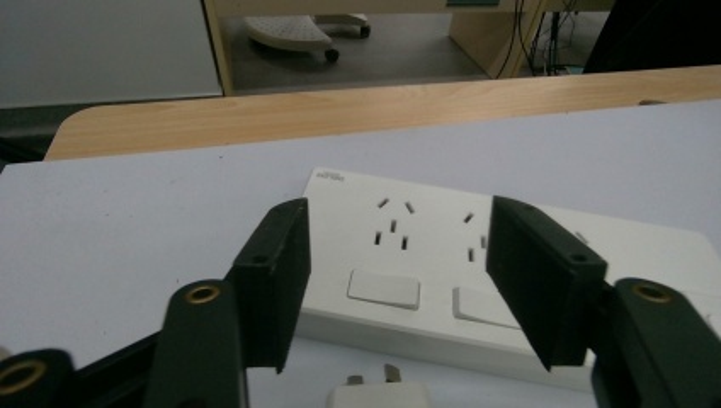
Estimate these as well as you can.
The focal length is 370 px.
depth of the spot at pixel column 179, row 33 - 113.5 cm
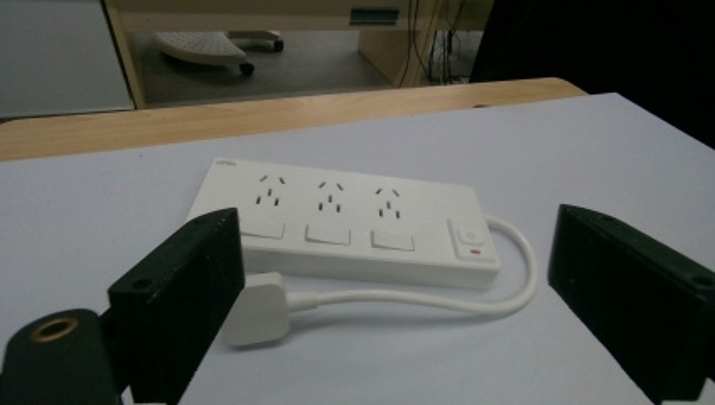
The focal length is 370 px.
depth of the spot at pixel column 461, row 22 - 158.5 cm
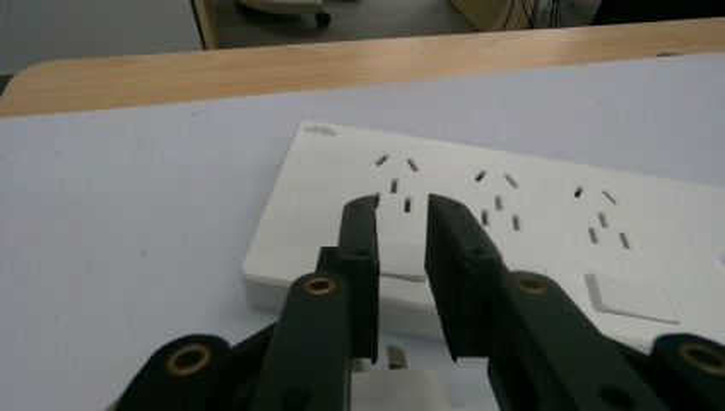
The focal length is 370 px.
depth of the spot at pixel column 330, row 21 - 168.3 cm
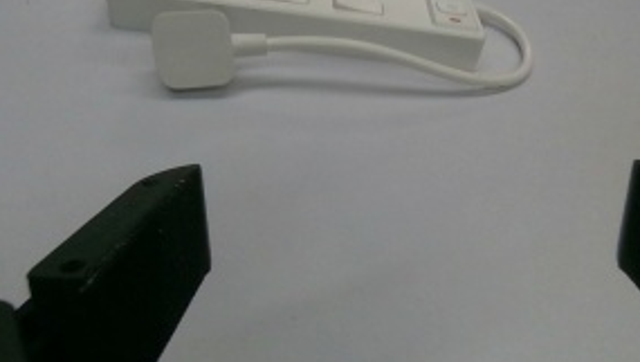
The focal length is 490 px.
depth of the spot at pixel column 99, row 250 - 7.1 cm
